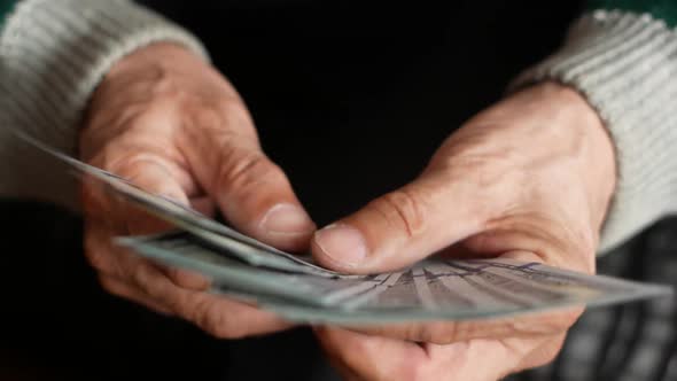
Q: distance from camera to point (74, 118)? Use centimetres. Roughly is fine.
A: ~53 cm
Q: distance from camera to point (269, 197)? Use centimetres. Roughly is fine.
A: ~44 cm
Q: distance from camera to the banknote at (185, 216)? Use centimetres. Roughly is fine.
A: ~36 cm
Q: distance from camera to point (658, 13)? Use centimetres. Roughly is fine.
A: ~50 cm
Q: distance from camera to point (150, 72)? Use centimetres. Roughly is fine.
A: ~51 cm
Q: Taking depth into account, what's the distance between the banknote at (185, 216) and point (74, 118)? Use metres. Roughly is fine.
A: ~0.20 m
